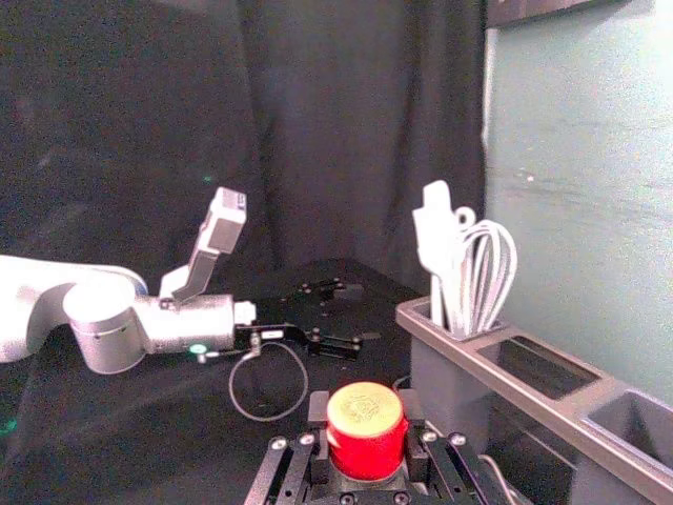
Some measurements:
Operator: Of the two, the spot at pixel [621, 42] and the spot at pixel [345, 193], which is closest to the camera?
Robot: The spot at pixel [621, 42].
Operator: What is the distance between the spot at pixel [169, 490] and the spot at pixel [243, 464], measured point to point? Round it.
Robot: About 0.07 m.
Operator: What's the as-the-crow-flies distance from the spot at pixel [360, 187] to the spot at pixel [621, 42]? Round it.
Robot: About 0.51 m.
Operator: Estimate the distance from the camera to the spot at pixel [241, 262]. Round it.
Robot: About 0.86 m.
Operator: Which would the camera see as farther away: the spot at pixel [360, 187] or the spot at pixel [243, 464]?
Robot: The spot at pixel [360, 187].
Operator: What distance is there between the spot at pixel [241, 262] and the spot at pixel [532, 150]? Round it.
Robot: About 0.63 m.
